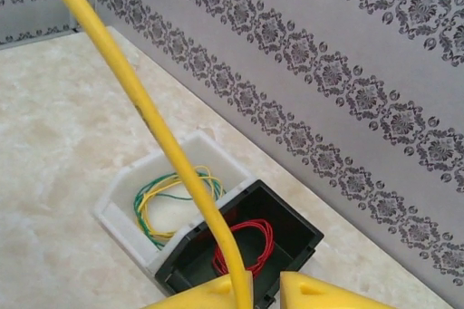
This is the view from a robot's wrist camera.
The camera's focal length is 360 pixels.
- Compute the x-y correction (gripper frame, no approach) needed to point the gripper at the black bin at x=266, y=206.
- 2 mm to the right, then 213 mm down
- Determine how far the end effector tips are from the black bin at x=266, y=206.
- approximately 416 mm
